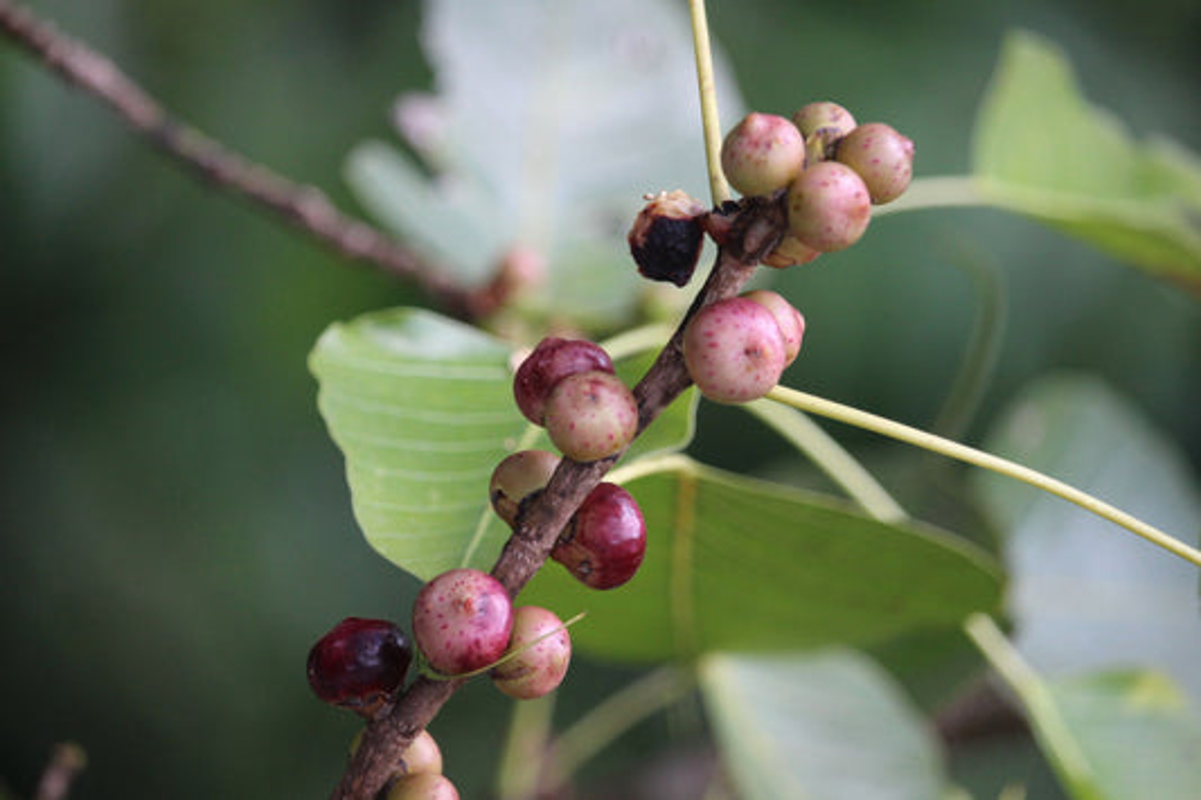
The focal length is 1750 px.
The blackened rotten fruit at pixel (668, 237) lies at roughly 16.7 centimeters from the camera.
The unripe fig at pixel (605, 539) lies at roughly 16.7 centimeters from the camera.
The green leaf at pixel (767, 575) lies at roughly 23.2 centimeters from the camera.
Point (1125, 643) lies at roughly 33.1 centimeters from the camera.
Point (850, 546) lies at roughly 21.8 centimeters from the camera.
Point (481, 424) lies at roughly 21.3 centimeters from the camera.
